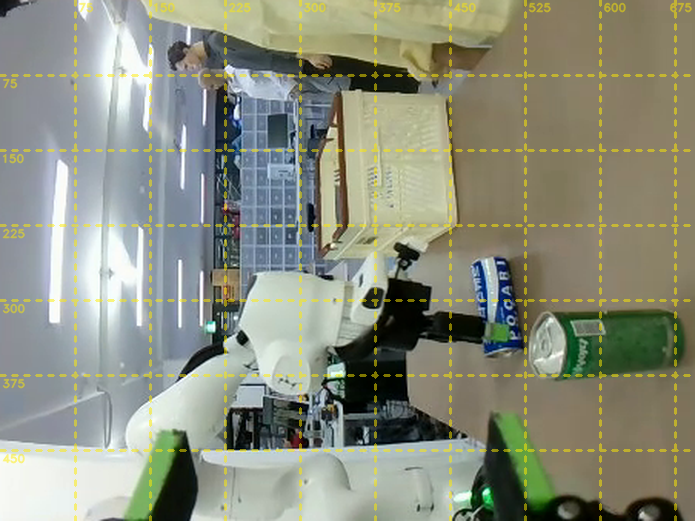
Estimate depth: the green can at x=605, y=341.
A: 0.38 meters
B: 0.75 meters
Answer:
A
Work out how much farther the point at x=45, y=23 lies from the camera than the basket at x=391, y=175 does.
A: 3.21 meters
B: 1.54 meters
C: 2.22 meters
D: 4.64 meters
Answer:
B
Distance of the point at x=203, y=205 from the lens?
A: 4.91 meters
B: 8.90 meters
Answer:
A
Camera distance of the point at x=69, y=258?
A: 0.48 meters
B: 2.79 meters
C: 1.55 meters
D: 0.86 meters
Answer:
B
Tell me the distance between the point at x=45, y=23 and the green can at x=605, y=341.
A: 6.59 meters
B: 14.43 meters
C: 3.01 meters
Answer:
C
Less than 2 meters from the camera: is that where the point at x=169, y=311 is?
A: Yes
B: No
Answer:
B
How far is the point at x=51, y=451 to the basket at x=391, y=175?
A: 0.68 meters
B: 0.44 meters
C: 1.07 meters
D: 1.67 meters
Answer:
D
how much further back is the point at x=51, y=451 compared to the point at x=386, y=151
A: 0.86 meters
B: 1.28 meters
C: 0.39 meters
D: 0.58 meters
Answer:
A
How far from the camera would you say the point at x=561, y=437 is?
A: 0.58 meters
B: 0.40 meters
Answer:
A
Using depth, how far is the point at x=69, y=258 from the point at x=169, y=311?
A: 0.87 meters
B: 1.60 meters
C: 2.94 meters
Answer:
B
